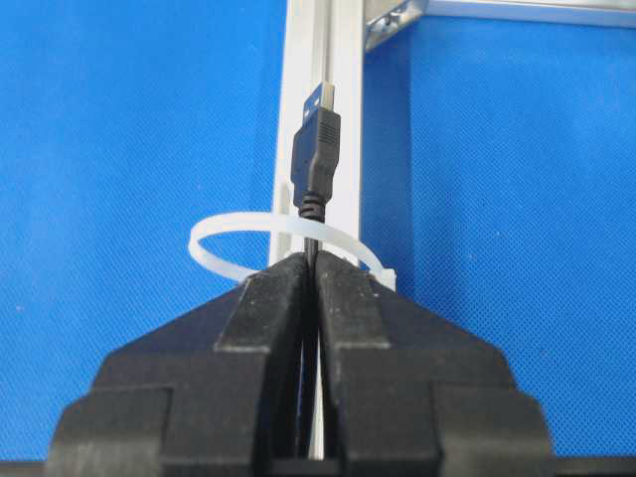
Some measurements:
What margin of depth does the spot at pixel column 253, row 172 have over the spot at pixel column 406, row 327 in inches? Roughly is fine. 6
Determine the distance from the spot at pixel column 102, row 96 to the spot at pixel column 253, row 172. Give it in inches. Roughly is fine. 3
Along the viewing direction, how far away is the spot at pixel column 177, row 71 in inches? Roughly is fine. 10
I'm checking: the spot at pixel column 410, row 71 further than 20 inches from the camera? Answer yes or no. no
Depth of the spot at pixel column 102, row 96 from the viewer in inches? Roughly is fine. 10
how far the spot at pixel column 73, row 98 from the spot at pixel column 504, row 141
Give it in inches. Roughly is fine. 7
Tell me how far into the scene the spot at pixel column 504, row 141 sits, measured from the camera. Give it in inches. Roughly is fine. 10
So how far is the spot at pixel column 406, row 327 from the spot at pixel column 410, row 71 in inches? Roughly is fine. 8
